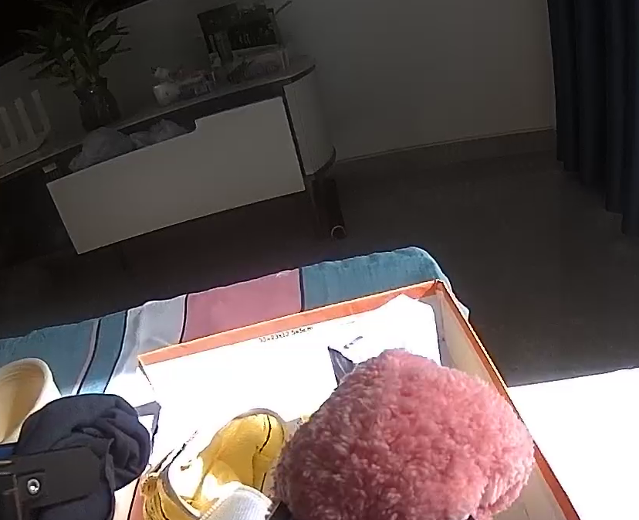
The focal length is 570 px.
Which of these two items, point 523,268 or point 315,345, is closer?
point 315,345

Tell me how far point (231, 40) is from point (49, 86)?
555 millimetres

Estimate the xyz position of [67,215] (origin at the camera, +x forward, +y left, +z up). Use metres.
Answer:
(1.297, 0.604, 0.127)

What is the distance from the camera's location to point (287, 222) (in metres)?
1.585

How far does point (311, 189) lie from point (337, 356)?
113.1 cm

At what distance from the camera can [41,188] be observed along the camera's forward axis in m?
1.403

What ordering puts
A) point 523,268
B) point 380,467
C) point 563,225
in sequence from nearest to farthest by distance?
point 380,467
point 523,268
point 563,225

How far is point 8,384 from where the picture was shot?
0.331m

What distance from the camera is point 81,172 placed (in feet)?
4.073

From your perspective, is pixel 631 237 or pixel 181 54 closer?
pixel 631 237

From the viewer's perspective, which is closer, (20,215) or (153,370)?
(153,370)

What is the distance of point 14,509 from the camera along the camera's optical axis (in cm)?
12.2

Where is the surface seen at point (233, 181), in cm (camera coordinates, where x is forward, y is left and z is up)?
(128.0, 19.2, 18.0)

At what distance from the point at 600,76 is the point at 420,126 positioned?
1.901ft

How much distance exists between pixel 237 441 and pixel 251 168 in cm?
101.2

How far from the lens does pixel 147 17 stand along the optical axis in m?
1.466

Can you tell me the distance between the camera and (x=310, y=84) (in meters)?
1.381

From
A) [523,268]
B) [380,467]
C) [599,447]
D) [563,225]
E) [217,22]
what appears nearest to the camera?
[380,467]

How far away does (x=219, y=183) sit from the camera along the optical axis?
4.206 feet

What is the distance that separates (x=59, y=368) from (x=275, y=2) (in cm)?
127.0

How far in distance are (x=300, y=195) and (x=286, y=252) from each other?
31.2 centimetres

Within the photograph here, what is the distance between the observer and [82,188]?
1.260 meters

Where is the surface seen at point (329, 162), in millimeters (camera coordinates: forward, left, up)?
(1461, -24, 249)
